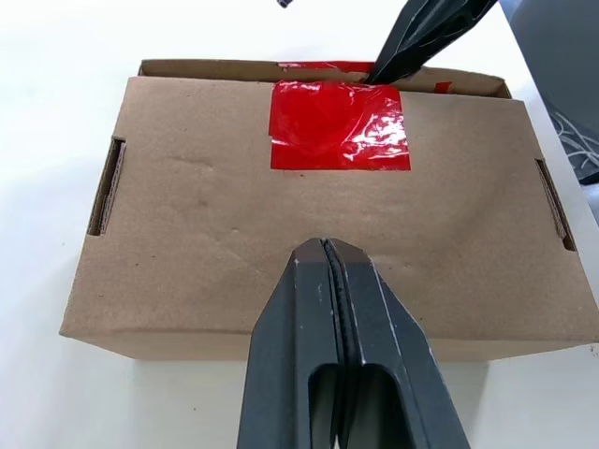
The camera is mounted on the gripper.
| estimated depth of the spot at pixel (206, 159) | 12.0cm. |
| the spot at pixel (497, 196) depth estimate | 11.9cm. |
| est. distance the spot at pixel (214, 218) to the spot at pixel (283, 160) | 2.9cm. |
